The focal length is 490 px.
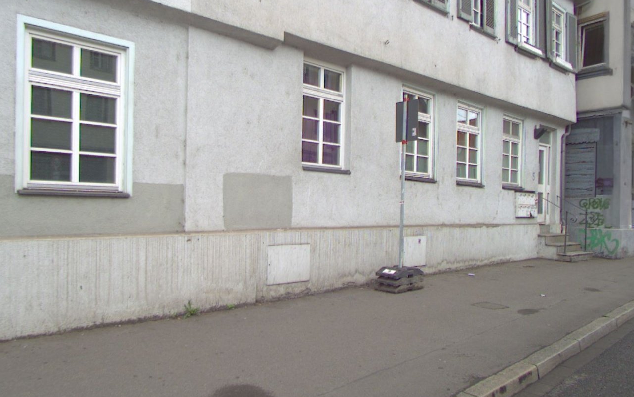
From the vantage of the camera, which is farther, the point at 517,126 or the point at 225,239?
the point at 517,126

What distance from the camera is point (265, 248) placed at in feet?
21.8

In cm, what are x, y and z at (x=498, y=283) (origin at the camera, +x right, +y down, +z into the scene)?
(309, 141, 888)

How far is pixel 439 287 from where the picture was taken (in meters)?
8.15

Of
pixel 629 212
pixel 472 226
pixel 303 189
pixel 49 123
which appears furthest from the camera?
pixel 629 212

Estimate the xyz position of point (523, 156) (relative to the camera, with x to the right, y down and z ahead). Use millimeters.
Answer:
(5117, -1001, 12985)

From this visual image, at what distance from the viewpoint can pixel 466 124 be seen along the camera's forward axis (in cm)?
1097

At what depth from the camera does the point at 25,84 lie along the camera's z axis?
469 centimetres

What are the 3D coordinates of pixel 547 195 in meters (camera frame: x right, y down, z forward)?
(6.23, -0.06, 14.22)

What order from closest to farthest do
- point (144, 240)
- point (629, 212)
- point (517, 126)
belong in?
point (144, 240)
point (517, 126)
point (629, 212)

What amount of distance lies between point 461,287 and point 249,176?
4025 mm

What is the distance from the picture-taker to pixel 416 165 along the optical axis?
31.7 feet

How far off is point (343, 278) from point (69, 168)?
4.38 m

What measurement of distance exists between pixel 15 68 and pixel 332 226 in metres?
4.76

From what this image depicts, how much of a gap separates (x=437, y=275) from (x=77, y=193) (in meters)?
6.61

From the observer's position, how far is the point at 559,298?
7720mm

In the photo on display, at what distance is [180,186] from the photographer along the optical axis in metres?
5.86

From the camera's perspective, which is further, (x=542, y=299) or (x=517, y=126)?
(x=517, y=126)

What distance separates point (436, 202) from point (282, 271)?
4.27 m

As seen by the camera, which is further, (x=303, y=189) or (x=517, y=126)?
(x=517, y=126)

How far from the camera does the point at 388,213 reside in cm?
885

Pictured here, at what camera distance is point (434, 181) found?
32.6ft

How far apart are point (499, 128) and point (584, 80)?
4920 mm
